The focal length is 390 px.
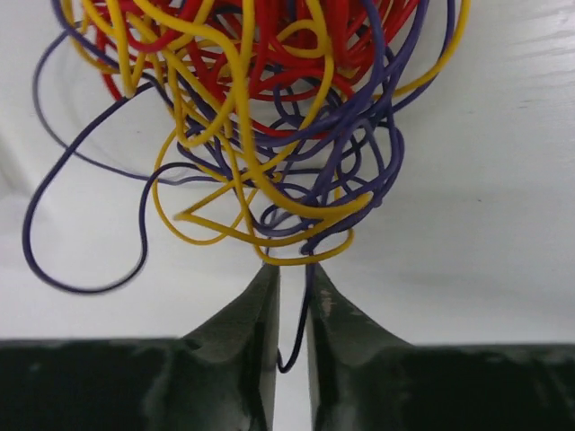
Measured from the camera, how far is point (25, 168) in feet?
0.733

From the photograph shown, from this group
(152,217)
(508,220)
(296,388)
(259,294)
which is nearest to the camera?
(259,294)

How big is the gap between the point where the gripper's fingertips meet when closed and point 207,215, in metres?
0.056

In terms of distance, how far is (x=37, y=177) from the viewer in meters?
0.224

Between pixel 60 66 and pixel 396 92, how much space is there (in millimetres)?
144

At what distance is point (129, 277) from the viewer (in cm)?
24.3

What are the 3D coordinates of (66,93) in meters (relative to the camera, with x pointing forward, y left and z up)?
(0.177, 0.100, 0.055)

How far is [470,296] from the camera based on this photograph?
0.492 feet

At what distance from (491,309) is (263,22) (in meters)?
0.132

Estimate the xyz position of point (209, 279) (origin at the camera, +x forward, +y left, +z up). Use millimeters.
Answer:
(212, 42, -35)

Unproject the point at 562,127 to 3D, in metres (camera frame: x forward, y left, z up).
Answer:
(0.106, -0.077, 0.025)

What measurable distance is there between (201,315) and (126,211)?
7.6 centimetres

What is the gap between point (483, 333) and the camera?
0.517 ft

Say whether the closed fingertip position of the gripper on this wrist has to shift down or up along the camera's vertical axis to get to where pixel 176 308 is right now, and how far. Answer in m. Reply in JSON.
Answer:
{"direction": "down", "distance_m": 0.038}

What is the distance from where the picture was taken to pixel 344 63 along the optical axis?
0.342 feet

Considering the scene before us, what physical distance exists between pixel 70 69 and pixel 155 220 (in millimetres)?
78

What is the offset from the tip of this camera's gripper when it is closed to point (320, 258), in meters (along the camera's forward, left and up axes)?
(0.002, -0.011, 0.002)

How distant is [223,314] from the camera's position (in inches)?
3.61

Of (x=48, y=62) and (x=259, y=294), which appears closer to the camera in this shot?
(x=259, y=294)

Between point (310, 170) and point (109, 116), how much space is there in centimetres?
9.7

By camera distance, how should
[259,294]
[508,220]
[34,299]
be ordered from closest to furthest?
[259,294] < [508,220] < [34,299]

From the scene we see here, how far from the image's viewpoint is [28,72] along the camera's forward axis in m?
0.179

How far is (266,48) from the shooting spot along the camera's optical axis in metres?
0.102

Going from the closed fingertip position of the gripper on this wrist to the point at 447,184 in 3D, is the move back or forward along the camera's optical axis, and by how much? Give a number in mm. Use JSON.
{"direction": "back", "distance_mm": 20}

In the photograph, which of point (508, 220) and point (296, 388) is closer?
point (508, 220)

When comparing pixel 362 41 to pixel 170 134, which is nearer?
pixel 362 41

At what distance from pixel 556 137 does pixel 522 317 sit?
0.240 feet
